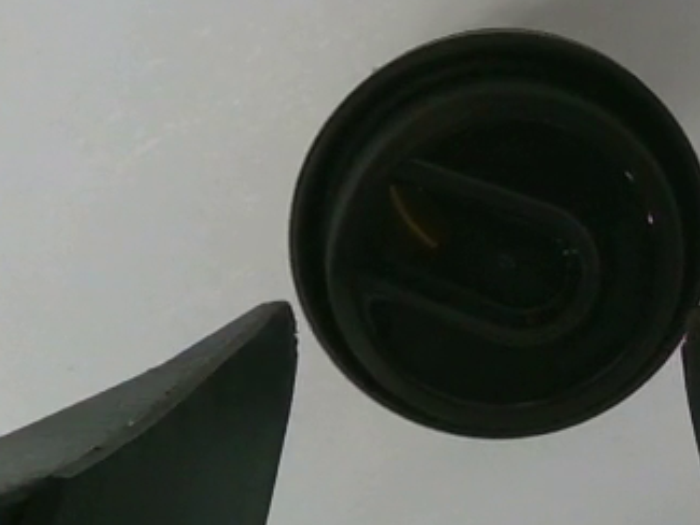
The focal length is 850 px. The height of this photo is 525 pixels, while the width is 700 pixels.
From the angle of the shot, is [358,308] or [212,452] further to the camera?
[358,308]

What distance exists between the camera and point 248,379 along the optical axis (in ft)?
0.418

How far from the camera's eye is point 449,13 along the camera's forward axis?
0.809 ft

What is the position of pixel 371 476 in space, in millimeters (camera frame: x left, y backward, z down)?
(-8, -300, 75)

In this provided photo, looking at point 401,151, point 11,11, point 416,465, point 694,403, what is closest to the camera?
point 694,403

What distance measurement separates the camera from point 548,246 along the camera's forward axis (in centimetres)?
16.2

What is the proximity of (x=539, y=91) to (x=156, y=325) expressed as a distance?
0.177m

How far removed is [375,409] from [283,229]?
70 mm

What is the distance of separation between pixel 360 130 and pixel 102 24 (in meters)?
0.132

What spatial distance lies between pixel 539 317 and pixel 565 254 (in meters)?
0.014

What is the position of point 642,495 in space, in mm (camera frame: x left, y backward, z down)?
(-103, -289, 83)

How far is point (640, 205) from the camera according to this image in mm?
156

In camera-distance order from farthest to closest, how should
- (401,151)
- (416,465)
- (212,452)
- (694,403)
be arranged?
(416,465) → (401,151) → (694,403) → (212,452)

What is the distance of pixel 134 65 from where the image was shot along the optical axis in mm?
265

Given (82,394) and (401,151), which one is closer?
(401,151)

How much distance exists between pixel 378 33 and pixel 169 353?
127mm

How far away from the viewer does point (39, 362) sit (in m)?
0.302

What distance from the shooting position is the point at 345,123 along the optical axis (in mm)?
167

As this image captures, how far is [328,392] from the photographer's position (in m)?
0.292

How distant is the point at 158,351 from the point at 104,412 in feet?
0.648

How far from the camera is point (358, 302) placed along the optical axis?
0.169m

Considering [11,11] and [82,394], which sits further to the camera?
[82,394]

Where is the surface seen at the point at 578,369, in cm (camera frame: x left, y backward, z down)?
(-4.7, -16.9, 2.2)
